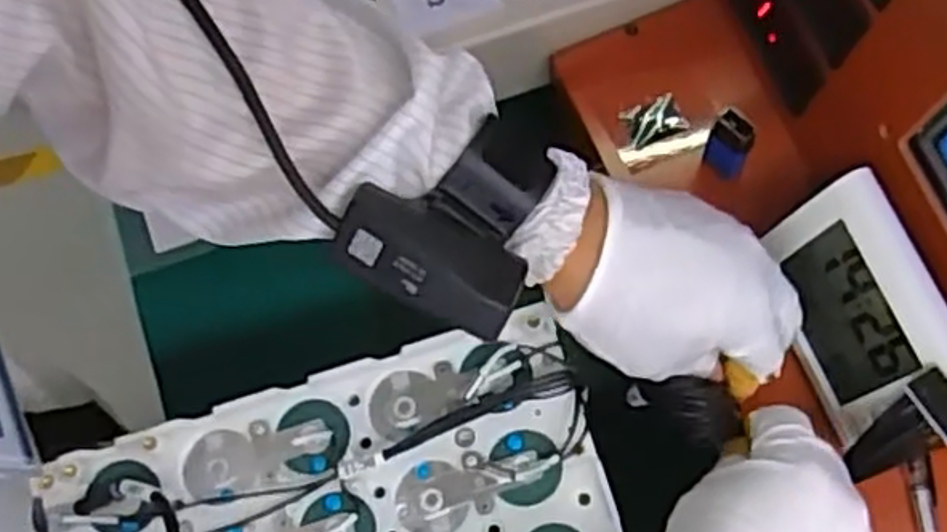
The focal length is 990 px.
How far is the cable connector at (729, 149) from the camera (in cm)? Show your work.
Edge pixels: (742, 114), (714, 174)
Physical size ≈ 3.4 cm
Apparent size = sqrt((742 - 714)^2 + (174 - 114)^2) = 66 px
Depth = focal length * physical size / apparent size = 990 * 3.4 / 66 = 51.0 cm
